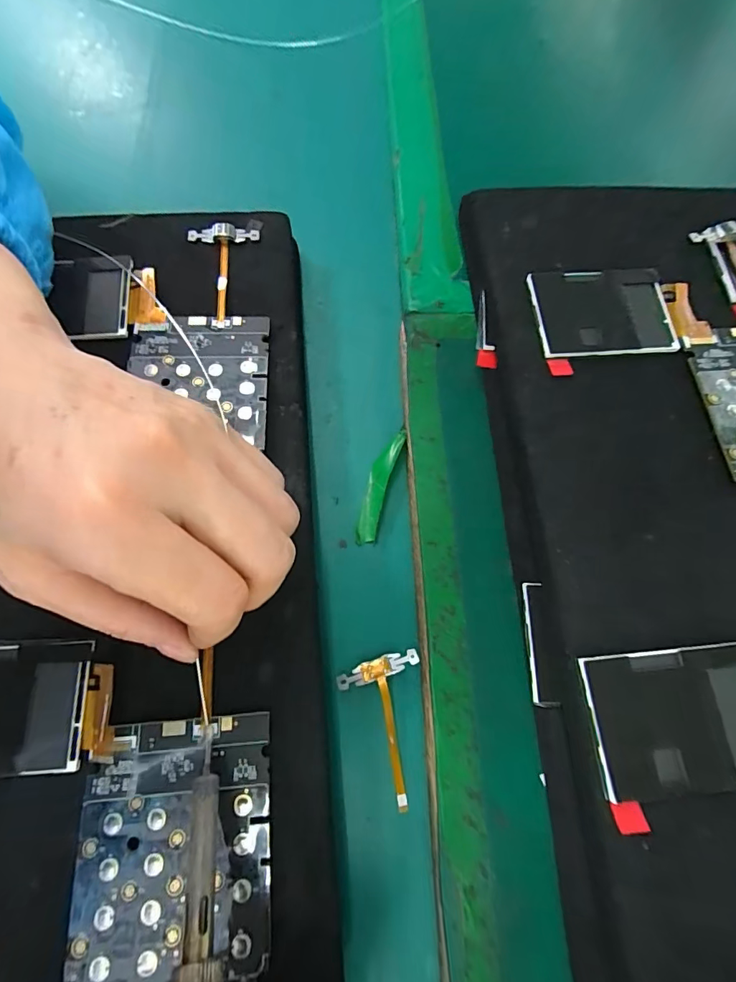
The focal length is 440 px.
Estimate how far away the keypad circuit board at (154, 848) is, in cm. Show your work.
Edges: (166, 721), (166, 981)
Actual size: about 8.6 cm
Size in the image = 981 - 721 = 260 px
Distance from the camera = focal length * actual size / size in the image = 440 * 8.6 / 260 = 14.6 cm
